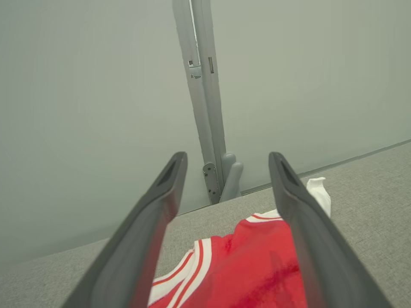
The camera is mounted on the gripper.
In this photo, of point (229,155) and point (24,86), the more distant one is point (229,155).
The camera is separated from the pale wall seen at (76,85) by 407 mm.
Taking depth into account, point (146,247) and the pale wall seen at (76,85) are 440 mm apart.
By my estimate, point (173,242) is 246 mm from the camera.
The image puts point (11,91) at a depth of 389 mm.
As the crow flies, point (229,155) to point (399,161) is 371 mm.
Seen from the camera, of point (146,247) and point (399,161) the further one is point (399,161).
